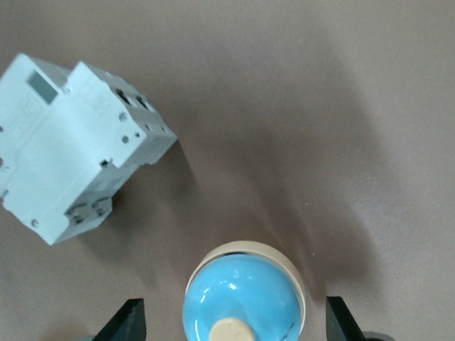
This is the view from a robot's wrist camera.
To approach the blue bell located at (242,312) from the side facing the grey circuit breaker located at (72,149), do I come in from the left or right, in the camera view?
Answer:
Left
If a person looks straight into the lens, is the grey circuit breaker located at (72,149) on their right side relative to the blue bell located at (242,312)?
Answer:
Yes
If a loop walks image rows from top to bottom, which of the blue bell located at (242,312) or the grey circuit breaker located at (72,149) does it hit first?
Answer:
The grey circuit breaker
